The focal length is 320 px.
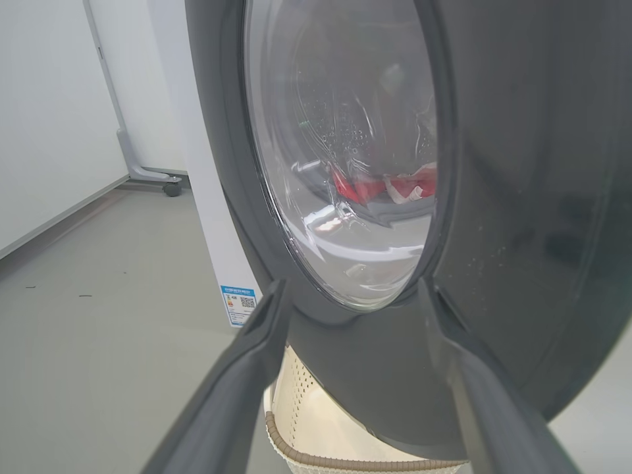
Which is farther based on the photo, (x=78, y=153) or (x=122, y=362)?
(x=78, y=153)

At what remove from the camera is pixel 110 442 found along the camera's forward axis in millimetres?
512

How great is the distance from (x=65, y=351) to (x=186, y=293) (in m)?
0.25

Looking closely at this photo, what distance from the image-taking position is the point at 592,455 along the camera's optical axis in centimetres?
43.4

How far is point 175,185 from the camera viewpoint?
4.143 feet

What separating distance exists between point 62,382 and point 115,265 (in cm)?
36.6

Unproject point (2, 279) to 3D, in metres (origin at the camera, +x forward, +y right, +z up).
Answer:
(0.873, -0.803, -0.110)

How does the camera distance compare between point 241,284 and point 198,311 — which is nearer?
point 241,284

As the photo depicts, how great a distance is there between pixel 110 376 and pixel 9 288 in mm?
468

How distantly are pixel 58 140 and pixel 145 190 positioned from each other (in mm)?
322

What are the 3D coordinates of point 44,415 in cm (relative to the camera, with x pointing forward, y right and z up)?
(55.1, -45.5, -30.0)

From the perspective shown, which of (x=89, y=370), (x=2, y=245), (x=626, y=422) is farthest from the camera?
(x=2, y=245)

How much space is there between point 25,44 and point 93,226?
515 mm

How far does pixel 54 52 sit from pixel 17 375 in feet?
2.86

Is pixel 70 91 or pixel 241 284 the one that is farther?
pixel 70 91

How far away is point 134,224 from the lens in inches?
43.11

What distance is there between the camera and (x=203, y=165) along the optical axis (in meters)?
0.48

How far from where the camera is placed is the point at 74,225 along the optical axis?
1.10 metres

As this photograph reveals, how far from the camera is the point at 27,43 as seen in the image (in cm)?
90.5

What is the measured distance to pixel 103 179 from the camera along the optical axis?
121.5 centimetres

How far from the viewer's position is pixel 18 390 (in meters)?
0.59

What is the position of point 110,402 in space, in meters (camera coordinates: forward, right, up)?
(0.570, -0.354, -0.287)

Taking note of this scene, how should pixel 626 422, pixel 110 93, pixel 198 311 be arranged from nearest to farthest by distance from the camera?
1. pixel 626 422
2. pixel 198 311
3. pixel 110 93
